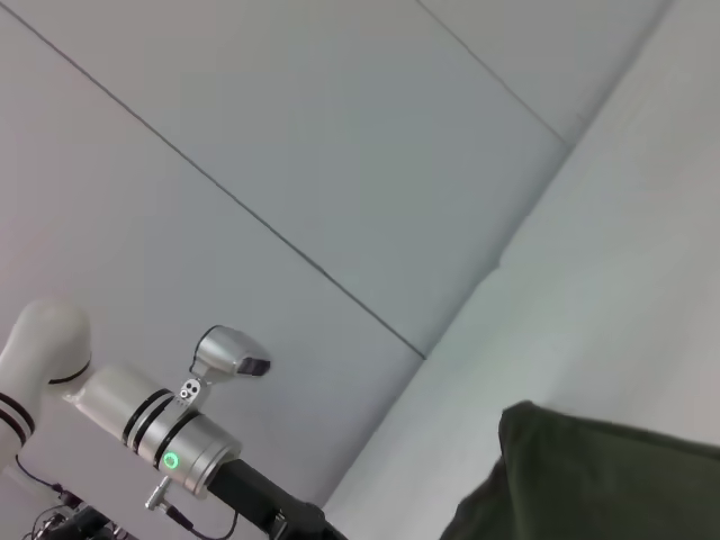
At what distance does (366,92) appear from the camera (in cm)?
94.3

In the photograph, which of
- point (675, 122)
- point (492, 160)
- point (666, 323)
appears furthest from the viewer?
point (492, 160)

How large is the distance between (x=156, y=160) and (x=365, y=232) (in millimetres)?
284

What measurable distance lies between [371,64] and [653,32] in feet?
1.529

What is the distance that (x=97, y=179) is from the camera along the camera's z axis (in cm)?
83.9

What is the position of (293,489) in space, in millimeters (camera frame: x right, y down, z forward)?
(-95, 280, 883)

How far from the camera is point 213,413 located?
863 millimetres

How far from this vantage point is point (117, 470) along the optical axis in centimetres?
82.6

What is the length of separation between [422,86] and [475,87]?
8.2 cm

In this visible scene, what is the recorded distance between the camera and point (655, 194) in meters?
0.707

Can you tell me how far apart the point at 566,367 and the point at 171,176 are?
533 mm

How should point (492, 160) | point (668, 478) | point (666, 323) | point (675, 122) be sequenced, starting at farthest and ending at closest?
point (492, 160) → point (675, 122) → point (666, 323) → point (668, 478)

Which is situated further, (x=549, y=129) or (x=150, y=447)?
(x=549, y=129)

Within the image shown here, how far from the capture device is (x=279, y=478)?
880 millimetres

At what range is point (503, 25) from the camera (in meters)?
1.008

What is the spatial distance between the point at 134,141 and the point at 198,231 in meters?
0.135

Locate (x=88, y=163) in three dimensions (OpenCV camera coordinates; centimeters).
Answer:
(-33.9, -13.3, 83.7)

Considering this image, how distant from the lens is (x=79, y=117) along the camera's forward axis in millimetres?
838

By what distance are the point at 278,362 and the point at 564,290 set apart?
0.375 m

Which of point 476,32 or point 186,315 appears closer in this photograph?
point 186,315

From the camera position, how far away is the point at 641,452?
0.461m

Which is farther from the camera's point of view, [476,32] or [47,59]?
[476,32]

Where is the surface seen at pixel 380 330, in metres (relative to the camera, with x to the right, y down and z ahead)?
(0.019, 0.078, 0.929)
